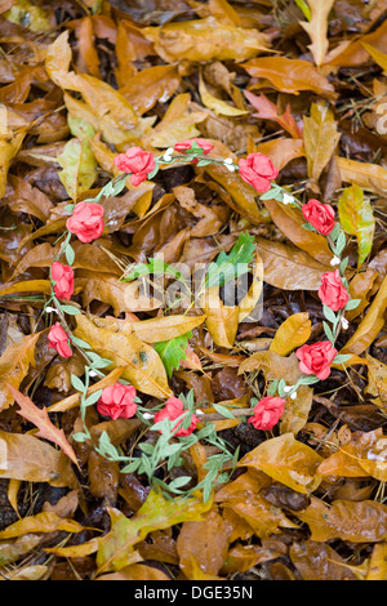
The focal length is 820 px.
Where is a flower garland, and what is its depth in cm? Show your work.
Location: (183, 406)
Endpoints: (150, 481), (240, 159)
Size in pixels = √((240 − 150)² + (481 − 159)²) = 334 px
True size ≈ 21.8 cm
Depth = focal length × true size ÷ size in pixels = 820 × 21.8 ÷ 334 = 53.5 cm
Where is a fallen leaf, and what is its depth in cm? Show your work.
Location: (125, 353)
Endpoints: (80, 315), (172, 393)
Size in pixels = √((172 − 80)² + (393 − 315)²) = 121 px
True size ≈ 8.0 cm
Depth = focal length × true size ÷ size in pixels = 820 × 8.0 ÷ 121 = 54.2 cm
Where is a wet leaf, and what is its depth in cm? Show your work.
Location: (205, 40)
Endpoints: (146, 38), (267, 43)
Size in pixels = √((267 − 146)² + (43 − 38)²) = 121 px
True size ≈ 9.2 cm
Depth = focal length × true size ÷ size in pixels = 820 × 9.2 ÷ 121 = 62.3 cm
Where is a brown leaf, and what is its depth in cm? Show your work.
Location: (290, 75)
Endpoints: (243, 63), (333, 88)
Size in pixels = √((333 − 243)² + (88 − 63)²) = 93 px
True size ≈ 7.0 cm
Depth = focal length × true size ÷ size in pixels = 820 × 7.0 ÷ 93 = 61.7 cm
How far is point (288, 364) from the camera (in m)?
0.554
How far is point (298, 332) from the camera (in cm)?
55.0
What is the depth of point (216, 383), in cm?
55.9
